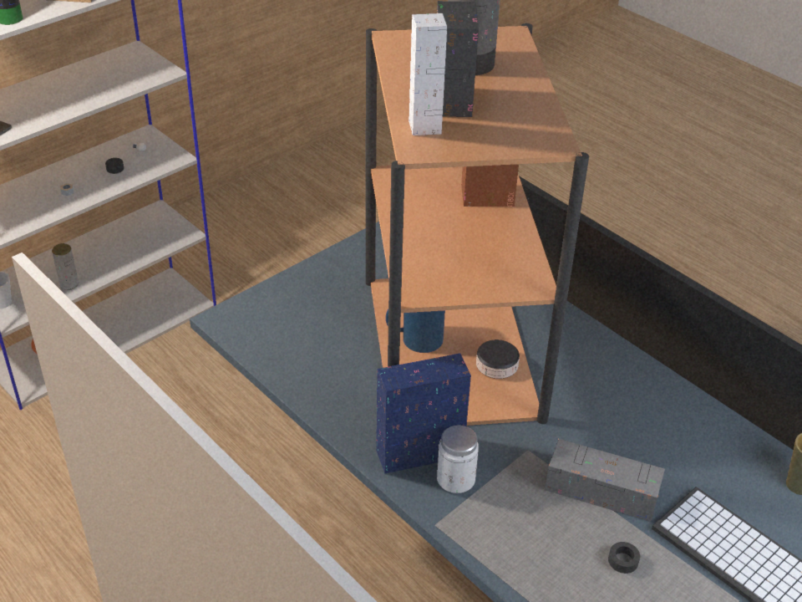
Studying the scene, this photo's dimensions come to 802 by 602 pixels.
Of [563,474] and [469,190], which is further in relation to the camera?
[469,190]

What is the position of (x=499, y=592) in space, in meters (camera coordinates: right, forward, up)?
(0.163, 1.852, -0.484)

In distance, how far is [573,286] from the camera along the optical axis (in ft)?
8.13

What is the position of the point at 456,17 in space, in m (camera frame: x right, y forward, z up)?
(0.088, 1.757, 0.446)

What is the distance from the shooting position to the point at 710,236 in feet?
12.88

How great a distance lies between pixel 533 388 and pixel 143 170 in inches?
58.56

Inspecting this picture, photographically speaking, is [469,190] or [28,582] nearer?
[469,190]

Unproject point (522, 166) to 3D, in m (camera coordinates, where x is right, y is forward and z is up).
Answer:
(0.462, 4.230, 0.509)

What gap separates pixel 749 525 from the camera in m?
1.95

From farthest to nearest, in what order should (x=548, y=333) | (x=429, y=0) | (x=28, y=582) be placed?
(x=429, y=0)
(x=28, y=582)
(x=548, y=333)

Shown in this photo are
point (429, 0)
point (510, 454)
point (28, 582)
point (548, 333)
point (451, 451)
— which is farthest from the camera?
point (429, 0)

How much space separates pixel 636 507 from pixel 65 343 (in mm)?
1042

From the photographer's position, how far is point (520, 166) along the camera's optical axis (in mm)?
4230

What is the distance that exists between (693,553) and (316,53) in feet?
8.81

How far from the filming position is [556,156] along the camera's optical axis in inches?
68.94

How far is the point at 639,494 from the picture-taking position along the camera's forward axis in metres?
1.94

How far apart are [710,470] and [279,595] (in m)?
0.86

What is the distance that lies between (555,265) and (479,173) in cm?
46.9

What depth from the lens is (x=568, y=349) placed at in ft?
7.56

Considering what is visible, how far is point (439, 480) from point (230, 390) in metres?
1.42

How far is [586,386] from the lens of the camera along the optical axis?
222.1 centimetres

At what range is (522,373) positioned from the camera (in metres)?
2.23

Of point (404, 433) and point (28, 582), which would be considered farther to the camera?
point (28, 582)
